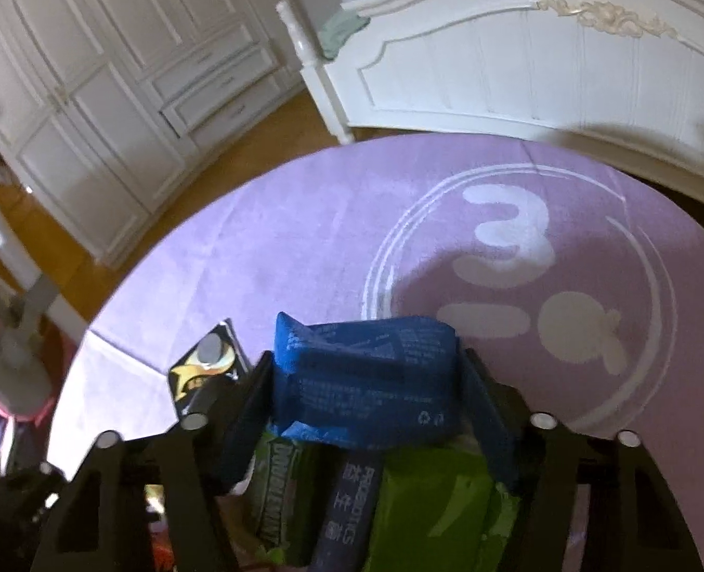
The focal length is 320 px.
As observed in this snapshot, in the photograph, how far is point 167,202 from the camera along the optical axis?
174.5 cm

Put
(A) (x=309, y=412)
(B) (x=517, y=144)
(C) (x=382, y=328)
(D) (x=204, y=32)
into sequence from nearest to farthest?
(A) (x=309, y=412) → (C) (x=382, y=328) → (B) (x=517, y=144) → (D) (x=204, y=32)

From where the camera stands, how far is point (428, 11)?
22.29 inches

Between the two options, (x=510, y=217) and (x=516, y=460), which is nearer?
(x=516, y=460)

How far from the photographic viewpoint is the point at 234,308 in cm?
19.1

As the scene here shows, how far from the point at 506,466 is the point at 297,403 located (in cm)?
6.4

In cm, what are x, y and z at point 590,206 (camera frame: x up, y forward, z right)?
(4.1, 13.0, 12.4)

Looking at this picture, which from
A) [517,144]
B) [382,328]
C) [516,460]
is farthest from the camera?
[517,144]

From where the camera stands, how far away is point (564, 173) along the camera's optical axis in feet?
0.480

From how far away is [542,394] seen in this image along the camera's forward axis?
10.4 centimetres

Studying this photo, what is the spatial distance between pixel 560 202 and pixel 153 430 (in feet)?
0.896

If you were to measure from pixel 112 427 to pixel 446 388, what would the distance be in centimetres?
23.4

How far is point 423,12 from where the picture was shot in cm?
57.8

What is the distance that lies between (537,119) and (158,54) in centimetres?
199.3

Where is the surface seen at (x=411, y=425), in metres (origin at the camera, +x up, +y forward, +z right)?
(-0.045, 0.096, 0.019)

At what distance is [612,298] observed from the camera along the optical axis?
0.350 feet

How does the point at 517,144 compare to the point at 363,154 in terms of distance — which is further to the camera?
the point at 363,154

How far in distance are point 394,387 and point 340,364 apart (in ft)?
0.061

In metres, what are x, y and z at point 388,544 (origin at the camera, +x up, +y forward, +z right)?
(-0.091, 0.086, 0.012)

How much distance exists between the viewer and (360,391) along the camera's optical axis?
97 mm

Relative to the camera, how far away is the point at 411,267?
0.159 metres

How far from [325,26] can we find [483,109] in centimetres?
58.3

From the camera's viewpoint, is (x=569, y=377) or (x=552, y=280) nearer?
(x=569, y=377)
